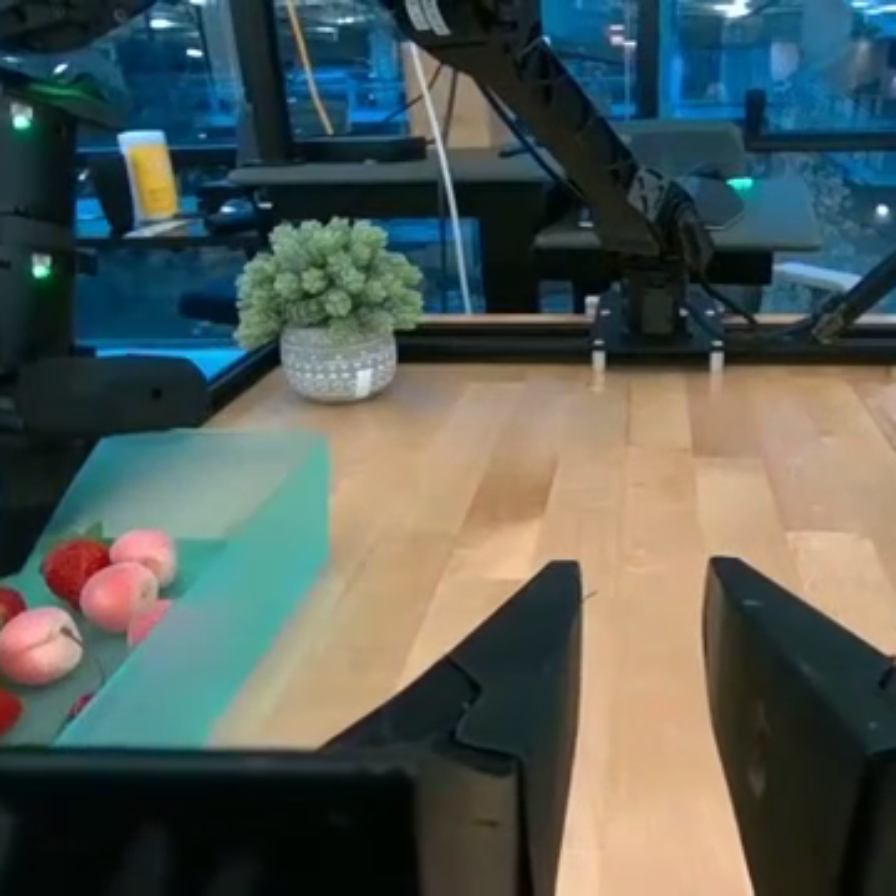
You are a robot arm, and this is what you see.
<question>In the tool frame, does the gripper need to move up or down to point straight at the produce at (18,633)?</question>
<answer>down</answer>
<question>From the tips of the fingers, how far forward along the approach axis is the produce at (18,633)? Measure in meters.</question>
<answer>0.204</answer>
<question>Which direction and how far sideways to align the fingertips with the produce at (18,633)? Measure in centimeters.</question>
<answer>left by 25.2</answer>
